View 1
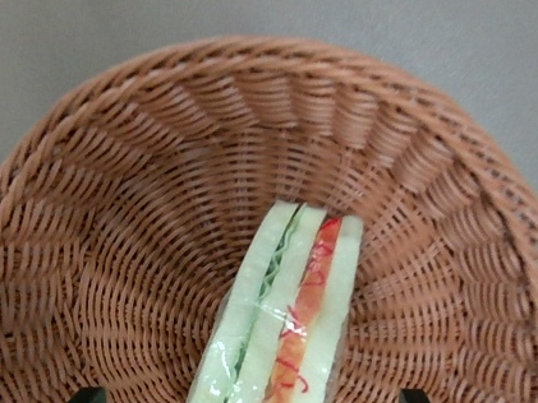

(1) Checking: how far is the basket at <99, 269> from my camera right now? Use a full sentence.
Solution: Relative to the camera, the basket at <99, 269> sits at a depth of 279 millimetres.
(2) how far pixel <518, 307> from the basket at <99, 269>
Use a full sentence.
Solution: The distance separating pixel <518, 307> and the basket at <99, 269> is roughly 218 millimetres.
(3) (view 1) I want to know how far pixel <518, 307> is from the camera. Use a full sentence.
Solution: The range from the camera to pixel <518, 307> is 221 millimetres.
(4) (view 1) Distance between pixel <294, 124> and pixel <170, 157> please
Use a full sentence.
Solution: The actual distance between pixel <294, 124> and pixel <170, 157> is close to 69 millimetres.
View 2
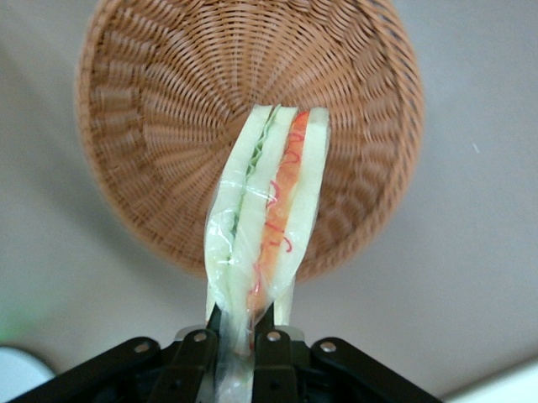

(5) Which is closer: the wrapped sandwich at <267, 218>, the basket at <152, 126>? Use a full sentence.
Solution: Looking at the wrapped sandwich at <267, 218> and the basket at <152, 126>, the camera sits closer to the wrapped sandwich.
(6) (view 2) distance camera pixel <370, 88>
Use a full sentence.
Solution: Pixel <370, 88> sits 271 millimetres from the camera.
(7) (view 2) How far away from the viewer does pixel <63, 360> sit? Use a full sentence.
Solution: Measured from the camera, pixel <63, 360> is 478 millimetres away.
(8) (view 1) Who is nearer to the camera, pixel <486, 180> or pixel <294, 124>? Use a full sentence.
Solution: Of pixel <294, 124> and pixel <486, 180>, the one nearer the lens is pixel <486, 180>.
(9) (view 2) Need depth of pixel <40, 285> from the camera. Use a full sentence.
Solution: Pixel <40, 285> lies at roughly 435 millimetres from the camera.
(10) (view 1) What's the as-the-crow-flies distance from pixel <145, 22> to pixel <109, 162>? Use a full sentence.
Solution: A straight line from pixel <145, 22> to pixel <109, 162> would be 78 millimetres long.
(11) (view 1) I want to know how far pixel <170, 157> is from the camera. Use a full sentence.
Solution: The distance between the camera and pixel <170, 157> comes out to 269 millimetres.
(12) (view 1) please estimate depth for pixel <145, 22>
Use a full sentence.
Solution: The image puts pixel <145, 22> at a depth of 272 millimetres.
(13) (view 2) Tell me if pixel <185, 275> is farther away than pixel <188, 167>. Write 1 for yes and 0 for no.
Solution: 1
